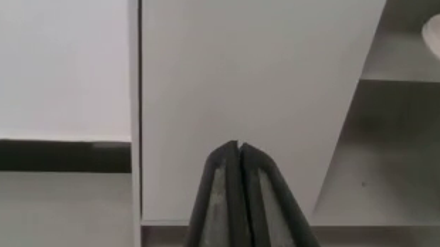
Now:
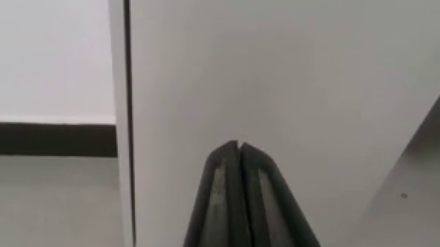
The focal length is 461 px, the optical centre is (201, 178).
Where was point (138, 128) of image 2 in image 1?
[149, 103]
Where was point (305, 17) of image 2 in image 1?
[261, 17]
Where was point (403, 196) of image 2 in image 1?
[360, 183]
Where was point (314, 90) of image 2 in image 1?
[272, 72]
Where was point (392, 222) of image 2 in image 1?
[352, 202]
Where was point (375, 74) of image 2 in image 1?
[313, 59]
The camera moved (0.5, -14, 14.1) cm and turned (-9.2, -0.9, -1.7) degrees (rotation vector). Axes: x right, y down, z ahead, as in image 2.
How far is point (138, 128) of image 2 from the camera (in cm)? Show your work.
Same point in image 1: (149, 103)
Lens distortion: small
Without the rotation = (149, 103) rotated by (9.2, 0.9, 1.7) degrees = (158, 23)
Disparity in y = 23 - 128 = -105 px
Pixels from centre = 23 - 178 = -155 px
Depth = (focal length × move down - pixels from centre × move ahead) / disparity = (461 × (-14) - (-155) × 14.1) / (-105) = (-6454 - (-2185.5)) / (-105) = -4268.5 / (-105) = 40.7 cm
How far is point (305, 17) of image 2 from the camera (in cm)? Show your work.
Same point in image 1: (261, 17)
Lens distortion: small
Without the rotation = (261, 17) rotated by (9.2, 0.9, 1.7) degrees = (279, -70)
Disparity in y = -70 - 17 = -87 px
Pixels from centre = -70 - 178 = -248 px
Depth = (focal length × move down - pixels from centre × move ahead) / disparity = (461 × (-14) - (-248) × 14.1) / (-87) = (-6454 - (-3496.8)) / (-87) = -2957.2 / (-87) = 34.0 cm
